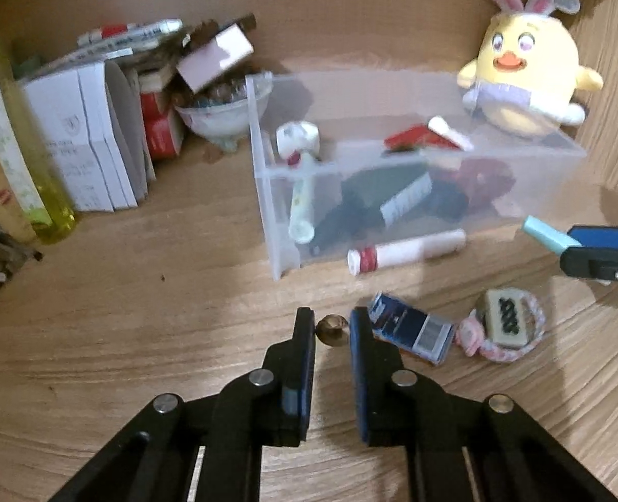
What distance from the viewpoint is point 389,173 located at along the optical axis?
15.3cm

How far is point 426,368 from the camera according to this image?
150 mm

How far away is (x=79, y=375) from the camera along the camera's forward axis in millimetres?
145

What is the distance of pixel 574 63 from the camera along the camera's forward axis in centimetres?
22.2

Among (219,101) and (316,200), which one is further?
(219,101)

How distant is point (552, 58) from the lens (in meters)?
0.23

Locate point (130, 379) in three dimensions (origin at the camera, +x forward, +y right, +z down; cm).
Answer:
(14.8, -10.3, 7.3)

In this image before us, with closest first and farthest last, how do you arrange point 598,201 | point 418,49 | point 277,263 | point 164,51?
point 277,263 → point 164,51 → point 598,201 → point 418,49

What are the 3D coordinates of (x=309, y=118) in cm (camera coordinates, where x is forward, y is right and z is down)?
(28.0, -0.1, -12.5)

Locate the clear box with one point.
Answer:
(415, 174)

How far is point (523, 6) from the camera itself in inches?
9.90

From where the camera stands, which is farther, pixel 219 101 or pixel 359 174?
pixel 219 101

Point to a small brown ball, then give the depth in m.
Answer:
(332, 331), 0.126 m

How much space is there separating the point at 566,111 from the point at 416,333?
1.037ft

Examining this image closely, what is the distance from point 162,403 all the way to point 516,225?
0.876 ft

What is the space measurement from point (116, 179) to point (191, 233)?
0.282 ft

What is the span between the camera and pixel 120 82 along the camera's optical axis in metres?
0.19

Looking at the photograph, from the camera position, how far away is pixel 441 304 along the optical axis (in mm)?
176

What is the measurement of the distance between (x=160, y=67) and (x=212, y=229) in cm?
15.8
